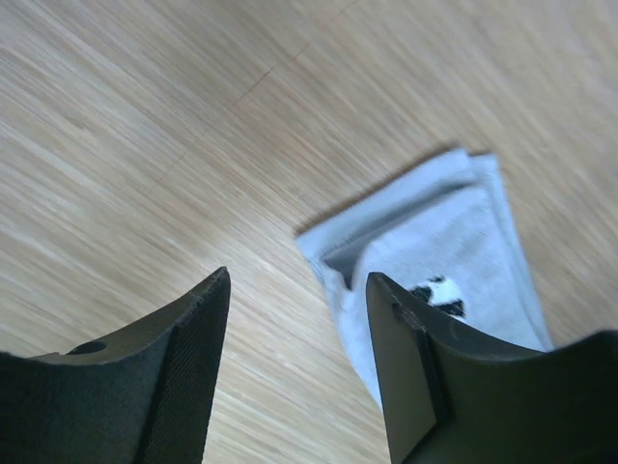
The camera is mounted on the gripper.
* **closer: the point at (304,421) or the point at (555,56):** The point at (555,56).
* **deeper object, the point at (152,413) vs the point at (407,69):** The point at (407,69).
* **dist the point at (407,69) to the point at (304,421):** 10 inches.
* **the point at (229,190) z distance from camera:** 9 inches.
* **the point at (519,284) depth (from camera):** 11 inches.
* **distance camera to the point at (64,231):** 9 inches.
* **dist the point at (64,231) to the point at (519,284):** 12 inches.
